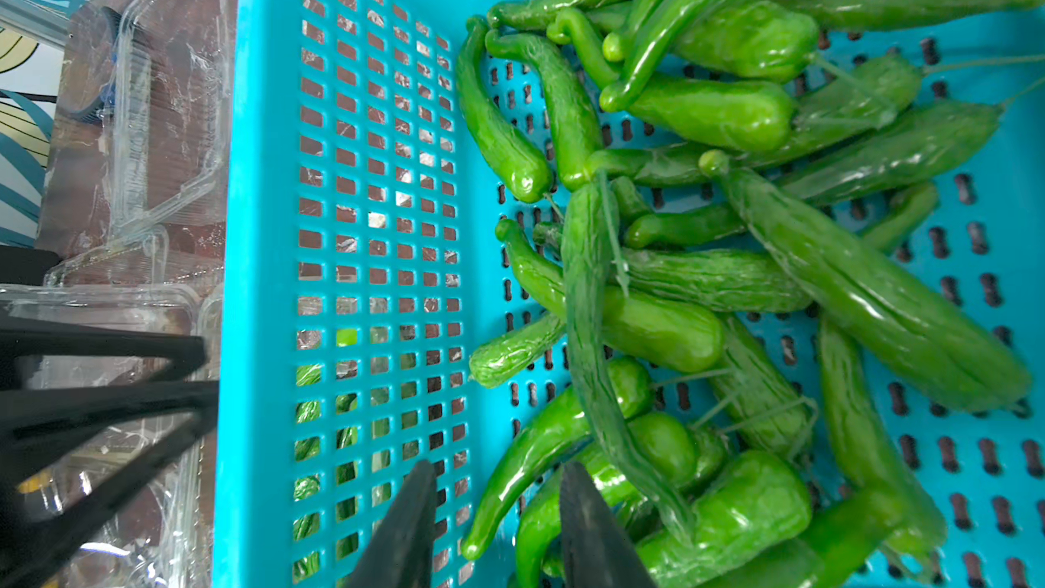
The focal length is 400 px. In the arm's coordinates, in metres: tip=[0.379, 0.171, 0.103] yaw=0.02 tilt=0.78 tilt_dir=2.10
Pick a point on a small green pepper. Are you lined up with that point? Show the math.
Small green pepper: pixel (928, 342)
Spot straight below the gripper: (571, 428)
Offset right in the picture ≈ 0.101 m
Offset up in the picture ≈ 0.031 m
Picture right, in the arm's axes = (cos(yaw), sin(yaw)) = (cos(0.02), sin(0.02)) = (1.000, 0.020)
Picture up, in the arm's axes = (-sin(yaw), cos(yaw)) = (-0.020, 1.000)
Move = offset right × picture right + offset up × picture up = 0.101 × (1.000, 0.020) + 0.031 × (-0.020, 1.000) = (0.100, 0.033) m
Goal = tip + move = (0.379, 0.171) + (0.100, 0.033) = (0.479, 0.204) m
Length of the move = √(0.100² + 0.033²) = 0.105 m
Lined up (within 0.02 m)? 0.105 ≥ 0.02, so no
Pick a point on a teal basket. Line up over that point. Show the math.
Teal basket: pixel (369, 199)
Spot straight below the gripper: (571, 428)
Offset right in the picture ≈ -0.069 m
Offset up in the picture ≈ 0.082 m
Picture right, in the arm's axes = (cos(yaw), sin(yaw)) = (cos(0.02), sin(0.02)) = (1.000, 0.020)
Picture up, in the arm's axes = (-sin(yaw), cos(yaw)) = (-0.020, 1.000)
Move = offset right × picture right + offset up × picture up = -0.069 × (1.000, 0.020) + 0.082 × (-0.020, 1.000) = (-0.071, 0.081) m
Goal = tip + move = (0.379, 0.171) + (-0.071, 0.081) = (0.308, 0.252) m
Length of the move = √((-0.071)² + 0.081²) = 0.108 m
Already lined up (within 0.02 m)? 0.108 ≥ 0.02, so no
